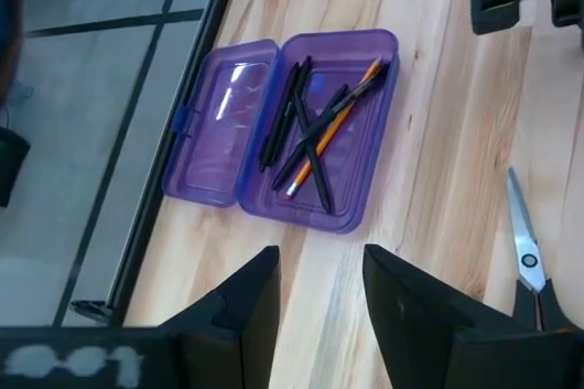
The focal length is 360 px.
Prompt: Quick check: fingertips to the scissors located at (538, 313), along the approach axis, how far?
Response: It's 132 millimetres.

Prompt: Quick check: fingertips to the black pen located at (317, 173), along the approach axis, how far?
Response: It's 274 millimetres.

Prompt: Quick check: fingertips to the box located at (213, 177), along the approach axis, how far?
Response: It's 342 millimetres.

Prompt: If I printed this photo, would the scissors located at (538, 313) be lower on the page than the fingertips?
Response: Yes.

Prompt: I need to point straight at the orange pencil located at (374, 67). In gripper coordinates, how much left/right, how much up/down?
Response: Go 77 millimetres right and 58 millimetres up.

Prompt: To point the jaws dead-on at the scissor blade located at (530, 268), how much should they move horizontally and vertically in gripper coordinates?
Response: It's 181 millimetres right and 93 millimetres down.

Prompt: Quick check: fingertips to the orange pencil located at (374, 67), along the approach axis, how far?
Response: It's 313 millimetres.

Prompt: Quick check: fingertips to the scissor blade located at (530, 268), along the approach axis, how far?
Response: It's 152 millimetres.

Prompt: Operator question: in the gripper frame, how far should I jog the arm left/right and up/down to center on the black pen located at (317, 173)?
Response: It's 16 millimetres right and 49 millimetres down.

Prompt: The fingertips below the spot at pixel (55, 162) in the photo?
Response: Yes.

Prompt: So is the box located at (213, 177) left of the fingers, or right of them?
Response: Left!

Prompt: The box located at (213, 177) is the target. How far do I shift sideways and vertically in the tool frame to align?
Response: Move 112 millimetres left and 74 millimetres down.

